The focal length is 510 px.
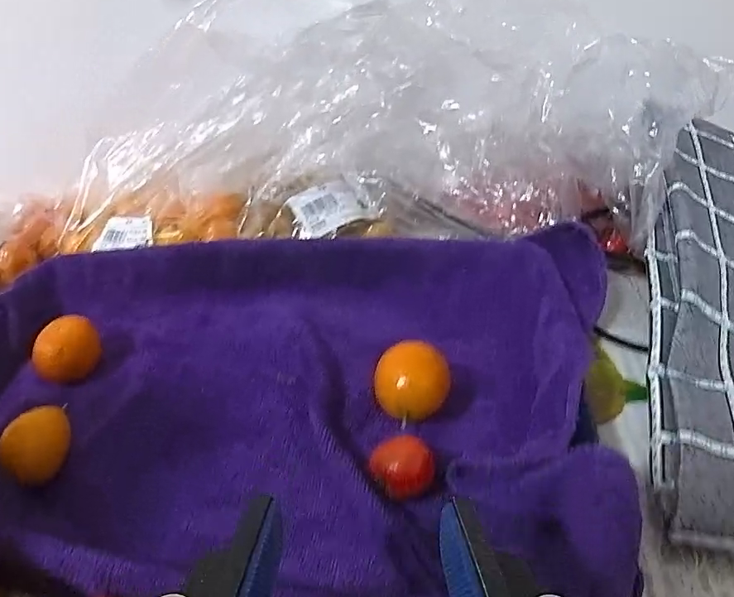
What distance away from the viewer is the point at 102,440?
213 millimetres

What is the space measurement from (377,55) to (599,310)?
0.235 meters

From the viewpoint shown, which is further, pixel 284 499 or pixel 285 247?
pixel 285 247

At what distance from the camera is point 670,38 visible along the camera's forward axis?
1.228ft

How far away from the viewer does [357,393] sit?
0.741 feet

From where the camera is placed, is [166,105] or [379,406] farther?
[166,105]

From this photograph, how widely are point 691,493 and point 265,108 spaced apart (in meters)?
0.368

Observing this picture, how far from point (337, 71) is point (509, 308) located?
0.744ft

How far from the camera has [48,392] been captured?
245mm

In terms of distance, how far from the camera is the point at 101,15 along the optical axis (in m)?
0.368

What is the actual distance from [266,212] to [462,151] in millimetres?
136

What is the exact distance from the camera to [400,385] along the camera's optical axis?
0.201m

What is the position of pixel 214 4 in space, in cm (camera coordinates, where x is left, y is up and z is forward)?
(9.5, 19.4, 28.1)

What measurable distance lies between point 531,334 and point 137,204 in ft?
1.009

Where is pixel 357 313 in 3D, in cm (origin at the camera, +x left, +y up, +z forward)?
(0.5, -0.8, 27.9)

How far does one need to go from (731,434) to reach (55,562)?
0.257 m

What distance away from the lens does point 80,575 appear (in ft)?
0.408

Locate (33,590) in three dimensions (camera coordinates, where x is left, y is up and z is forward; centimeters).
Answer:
(12.9, -10.5, 14.0)

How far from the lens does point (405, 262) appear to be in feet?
0.916

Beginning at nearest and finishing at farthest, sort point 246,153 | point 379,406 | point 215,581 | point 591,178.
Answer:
point 215,581
point 379,406
point 591,178
point 246,153

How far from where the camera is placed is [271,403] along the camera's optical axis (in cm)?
22.5

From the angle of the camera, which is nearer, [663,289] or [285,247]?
[663,289]

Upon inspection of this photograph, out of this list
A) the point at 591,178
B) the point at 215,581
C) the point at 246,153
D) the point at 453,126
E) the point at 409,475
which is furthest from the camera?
the point at 246,153
